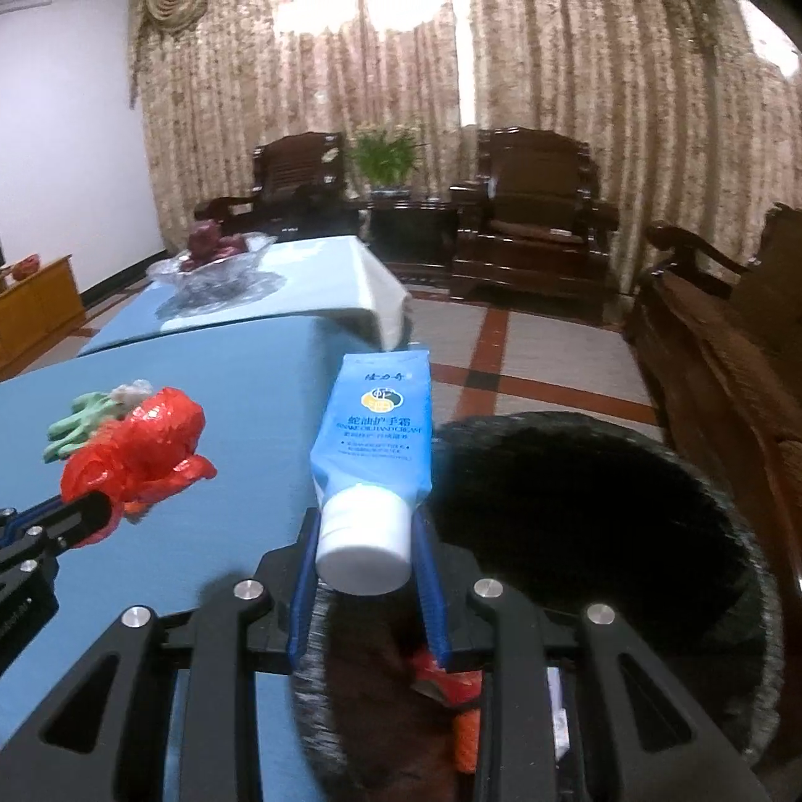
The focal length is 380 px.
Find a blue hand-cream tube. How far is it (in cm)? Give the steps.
Pixel: (371, 455)
Opposite edges: (313, 472), (430, 472)
Apparent size = 430 - 313 = 117 px
Physical size ≈ 4.2 cm
Depth = focal length · physical size / apparent size = 380 · 4.2 / 117 = 13.6 cm
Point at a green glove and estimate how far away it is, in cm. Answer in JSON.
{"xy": [70, 432], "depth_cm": 36.6}
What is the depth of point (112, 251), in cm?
273.6
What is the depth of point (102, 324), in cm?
219.7
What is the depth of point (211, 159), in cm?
254.1
